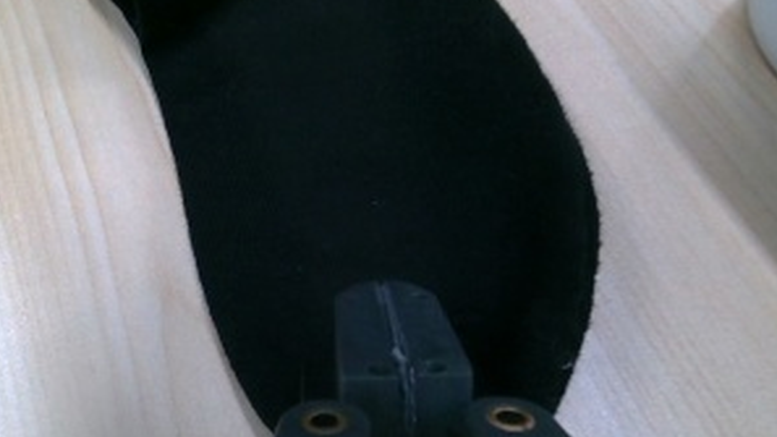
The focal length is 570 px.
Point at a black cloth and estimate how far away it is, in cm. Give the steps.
Position in the image: (375, 145)
Endpoints: (187, 205), (589, 179)
Span in the image = sqrt((589 - 187)^2 + (205 - 179)^2) = 403 px
Real span: about 8.7 cm
Distance from the camera = focal length * real span / span in the image = 570 * 8.7 / 403 = 12.3 cm
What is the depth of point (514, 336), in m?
0.10
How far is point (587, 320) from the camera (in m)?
0.12
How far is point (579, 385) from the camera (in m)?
0.11
